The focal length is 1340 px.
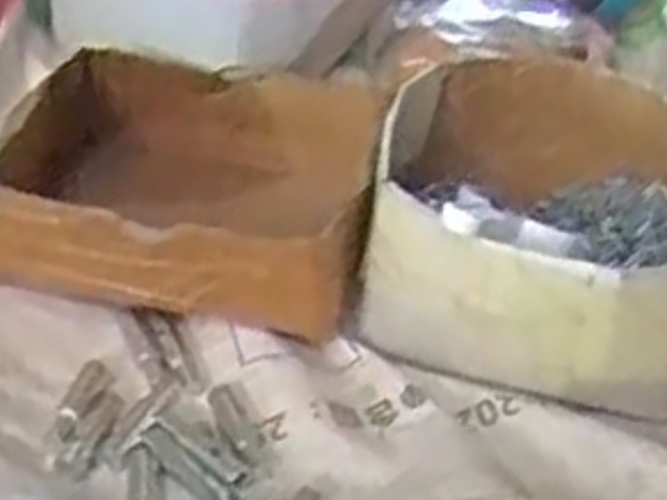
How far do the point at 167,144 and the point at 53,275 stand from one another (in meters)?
0.12

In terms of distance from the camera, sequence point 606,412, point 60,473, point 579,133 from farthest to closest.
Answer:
point 579,133
point 606,412
point 60,473

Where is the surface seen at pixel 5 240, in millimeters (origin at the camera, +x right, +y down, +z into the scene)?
(-143, -4, 588)

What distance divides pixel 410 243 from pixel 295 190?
135 millimetres

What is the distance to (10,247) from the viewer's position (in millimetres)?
591

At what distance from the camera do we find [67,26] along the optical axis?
0.70 m

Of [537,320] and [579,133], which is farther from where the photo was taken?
[579,133]

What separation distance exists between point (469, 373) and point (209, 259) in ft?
0.41

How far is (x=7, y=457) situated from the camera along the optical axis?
0.53m

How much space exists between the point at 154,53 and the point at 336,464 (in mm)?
242

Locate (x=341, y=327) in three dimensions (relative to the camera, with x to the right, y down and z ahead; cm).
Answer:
(0.4, 3.5, 60.2)

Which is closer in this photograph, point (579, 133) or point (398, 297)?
point (398, 297)

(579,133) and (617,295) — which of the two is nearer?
(617,295)

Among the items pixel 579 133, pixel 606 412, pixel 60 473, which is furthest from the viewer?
pixel 579 133

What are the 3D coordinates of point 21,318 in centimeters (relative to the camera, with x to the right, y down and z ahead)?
(-14.0, 3.1, 60.2)

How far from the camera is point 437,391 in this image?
0.59 metres

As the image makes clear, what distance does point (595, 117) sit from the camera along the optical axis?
64.6 cm

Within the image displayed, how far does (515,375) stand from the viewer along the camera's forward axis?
58.6 cm

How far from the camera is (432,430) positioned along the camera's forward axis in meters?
0.56

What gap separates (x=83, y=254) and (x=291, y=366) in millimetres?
103

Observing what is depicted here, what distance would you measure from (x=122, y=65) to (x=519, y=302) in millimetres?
252

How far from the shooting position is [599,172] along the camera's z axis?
654 millimetres

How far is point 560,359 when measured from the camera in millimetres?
570
